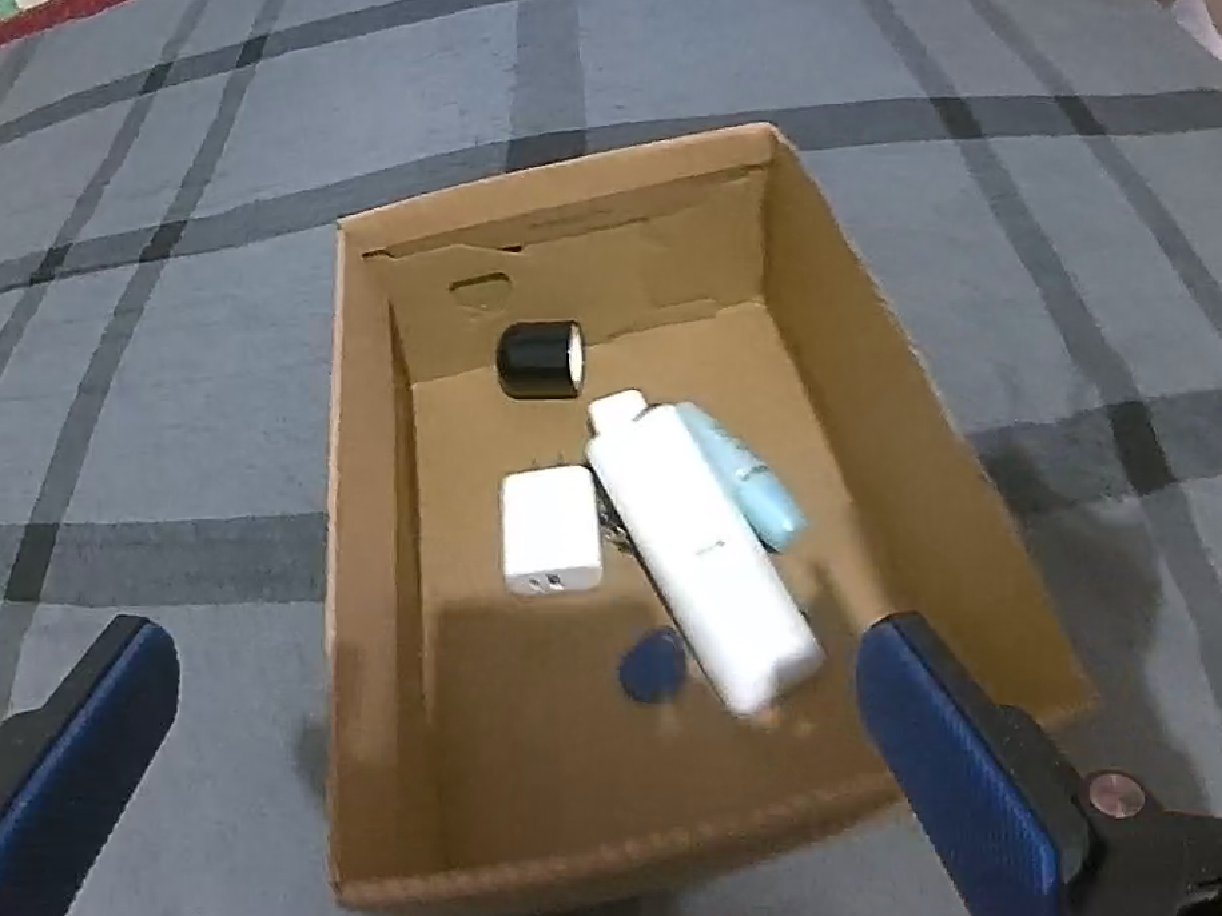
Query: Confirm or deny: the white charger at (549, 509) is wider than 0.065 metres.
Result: no
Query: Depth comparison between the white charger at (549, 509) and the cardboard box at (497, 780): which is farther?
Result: The white charger.
